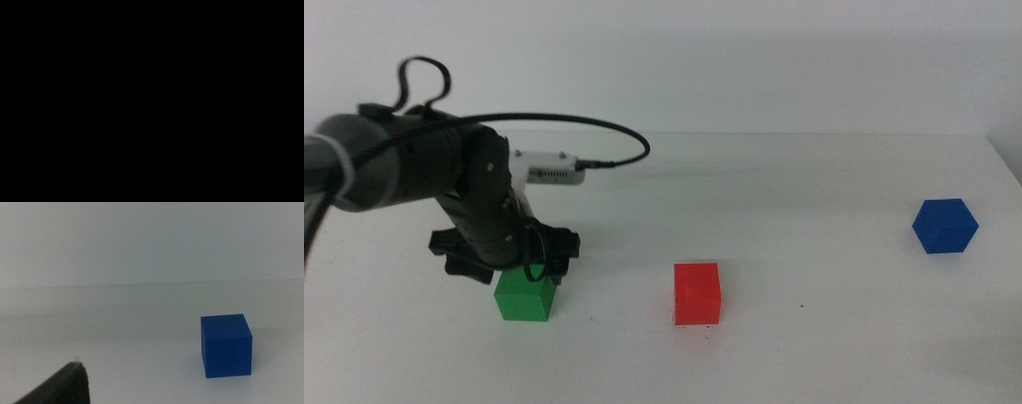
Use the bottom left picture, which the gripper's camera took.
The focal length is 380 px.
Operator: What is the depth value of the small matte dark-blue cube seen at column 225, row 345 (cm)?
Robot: About 39.5 centimetres from the camera.
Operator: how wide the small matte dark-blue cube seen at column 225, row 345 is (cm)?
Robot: That'd be about 5.4 centimetres.
